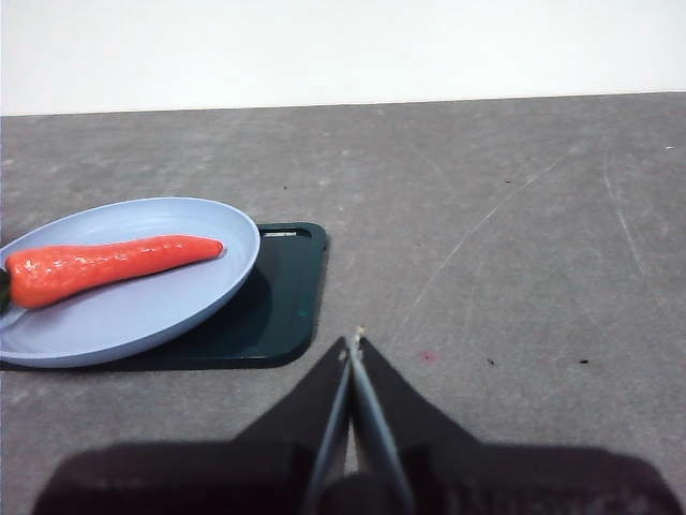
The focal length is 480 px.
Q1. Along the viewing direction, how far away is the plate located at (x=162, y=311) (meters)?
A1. 0.327 m, roughly.

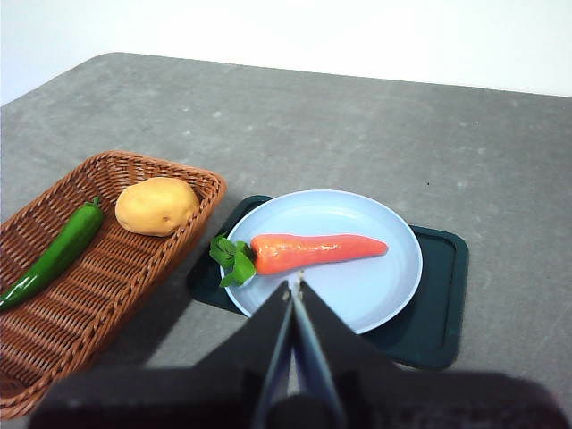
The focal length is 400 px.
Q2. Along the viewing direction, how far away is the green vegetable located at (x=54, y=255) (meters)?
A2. 0.405 m, roughly.

